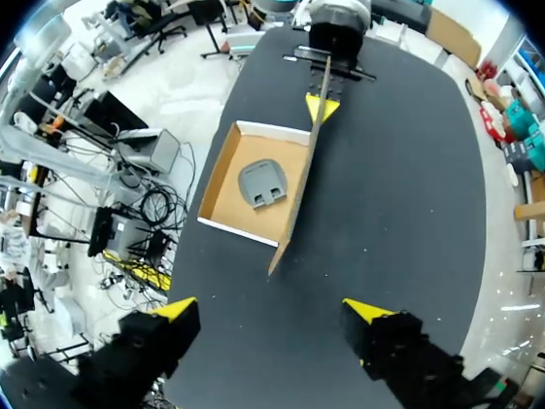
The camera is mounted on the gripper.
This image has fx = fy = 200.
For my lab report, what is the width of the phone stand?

I'd put it at 8.1 cm.

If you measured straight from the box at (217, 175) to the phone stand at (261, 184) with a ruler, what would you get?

My estimate is 8.3 cm.

